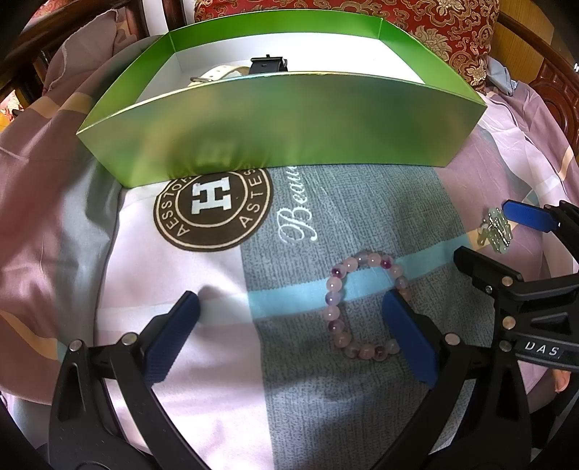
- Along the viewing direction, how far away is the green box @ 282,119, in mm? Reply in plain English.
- The green box @ 282,119 sits 112 mm from the camera.
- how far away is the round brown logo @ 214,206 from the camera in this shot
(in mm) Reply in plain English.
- The camera is separated from the round brown logo @ 214,206 by 138 mm.
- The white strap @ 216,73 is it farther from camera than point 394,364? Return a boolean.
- True
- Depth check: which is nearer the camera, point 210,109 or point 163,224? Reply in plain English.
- Of point 210,109 and point 163,224, nearest the camera position is point 210,109.
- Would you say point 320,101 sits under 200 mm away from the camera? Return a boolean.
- True
